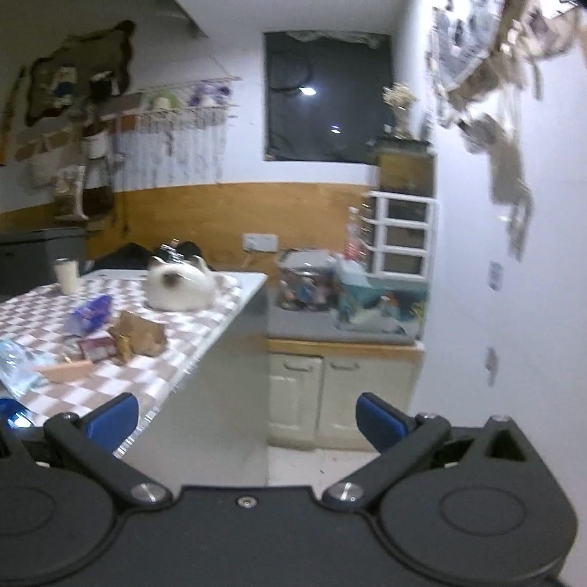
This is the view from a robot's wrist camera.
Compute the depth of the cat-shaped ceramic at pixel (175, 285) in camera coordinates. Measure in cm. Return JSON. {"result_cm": 75.6}
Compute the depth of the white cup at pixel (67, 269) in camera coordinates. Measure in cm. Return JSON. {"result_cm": 90.5}
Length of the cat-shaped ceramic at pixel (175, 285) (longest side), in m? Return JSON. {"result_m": 0.171}
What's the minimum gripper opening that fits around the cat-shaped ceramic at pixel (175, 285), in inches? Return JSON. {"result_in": 4.5}
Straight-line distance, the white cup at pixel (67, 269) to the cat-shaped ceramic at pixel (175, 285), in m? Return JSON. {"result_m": 0.414}
